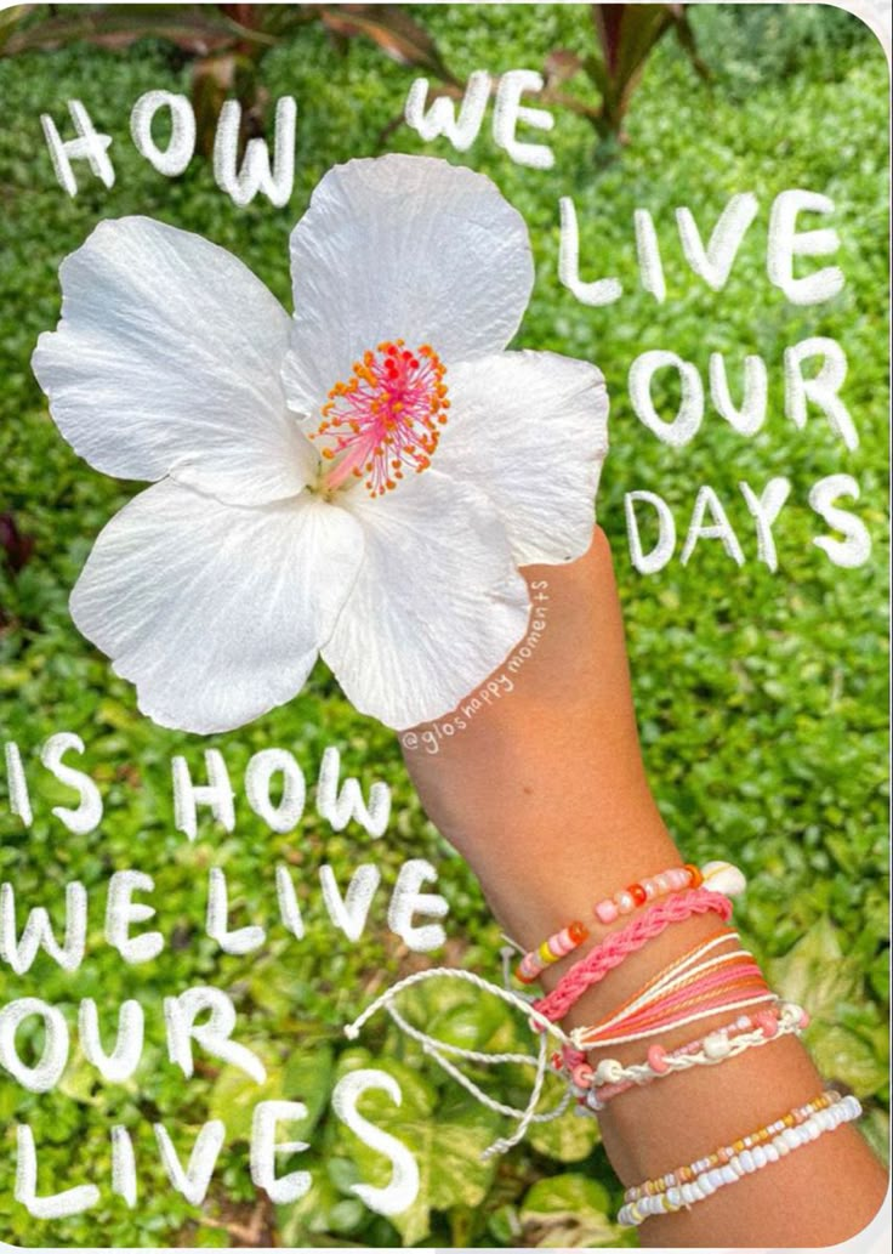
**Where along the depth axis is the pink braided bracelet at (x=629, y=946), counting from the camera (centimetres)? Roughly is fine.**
44

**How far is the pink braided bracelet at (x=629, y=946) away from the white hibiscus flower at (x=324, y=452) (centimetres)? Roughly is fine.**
14

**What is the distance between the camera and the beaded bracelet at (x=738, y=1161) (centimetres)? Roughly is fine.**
44

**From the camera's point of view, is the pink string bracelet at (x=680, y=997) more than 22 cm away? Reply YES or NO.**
YES

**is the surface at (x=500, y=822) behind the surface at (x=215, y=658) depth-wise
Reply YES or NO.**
YES

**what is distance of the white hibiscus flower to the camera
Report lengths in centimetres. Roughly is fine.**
41

